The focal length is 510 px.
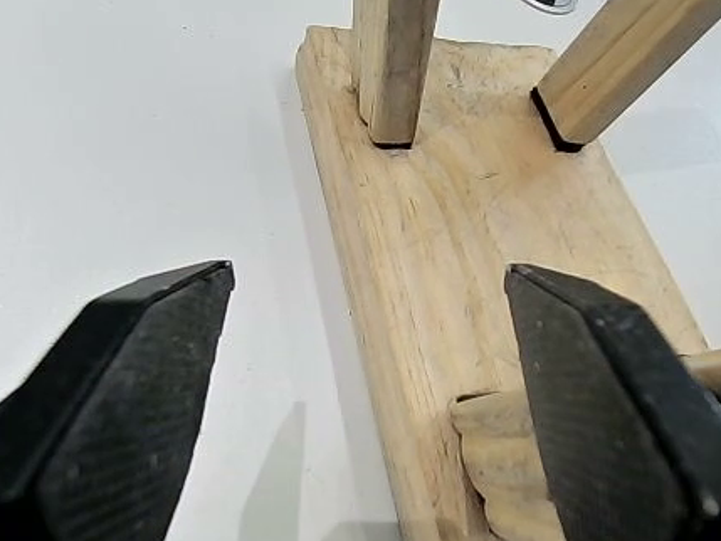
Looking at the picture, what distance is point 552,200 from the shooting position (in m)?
0.21

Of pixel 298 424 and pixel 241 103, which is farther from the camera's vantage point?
pixel 241 103

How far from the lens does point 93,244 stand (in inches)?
6.96

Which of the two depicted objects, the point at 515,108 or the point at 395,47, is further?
the point at 515,108

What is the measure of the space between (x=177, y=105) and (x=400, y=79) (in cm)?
9.7

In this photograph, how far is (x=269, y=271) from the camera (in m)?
0.19

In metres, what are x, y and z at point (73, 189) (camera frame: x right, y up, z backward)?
(-0.101, 0.029, -0.183)

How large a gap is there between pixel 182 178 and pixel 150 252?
0.03m

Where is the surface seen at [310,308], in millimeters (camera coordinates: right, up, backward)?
(-18, -14, -188)

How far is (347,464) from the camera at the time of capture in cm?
16.7

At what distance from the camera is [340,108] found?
197 millimetres

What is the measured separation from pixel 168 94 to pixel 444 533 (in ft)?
0.62

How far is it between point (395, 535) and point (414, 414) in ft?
0.14

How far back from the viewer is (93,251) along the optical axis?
0.18 meters

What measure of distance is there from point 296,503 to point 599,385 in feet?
0.40

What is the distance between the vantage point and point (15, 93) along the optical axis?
0.19 meters

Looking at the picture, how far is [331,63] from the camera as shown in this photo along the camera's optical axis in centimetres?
20.7

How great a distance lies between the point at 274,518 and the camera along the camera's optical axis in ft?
0.51

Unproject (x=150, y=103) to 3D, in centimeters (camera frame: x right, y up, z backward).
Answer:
(-8.4, 6.7, -20.6)

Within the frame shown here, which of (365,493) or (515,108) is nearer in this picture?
(365,493)

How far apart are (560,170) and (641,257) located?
0.05 metres
